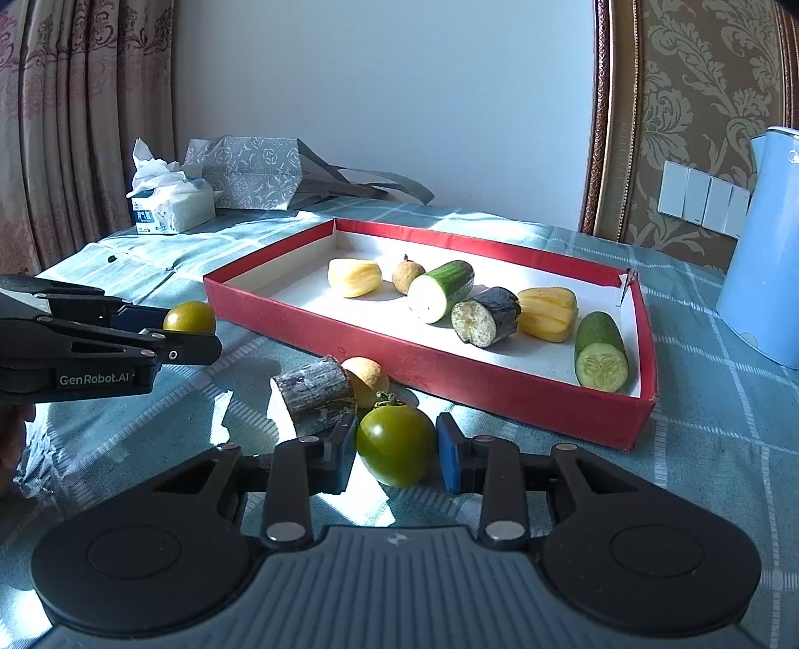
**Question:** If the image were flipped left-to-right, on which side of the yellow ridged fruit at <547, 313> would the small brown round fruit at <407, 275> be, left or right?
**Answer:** right

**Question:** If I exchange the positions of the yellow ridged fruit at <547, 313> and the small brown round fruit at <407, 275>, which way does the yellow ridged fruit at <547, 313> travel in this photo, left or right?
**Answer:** left

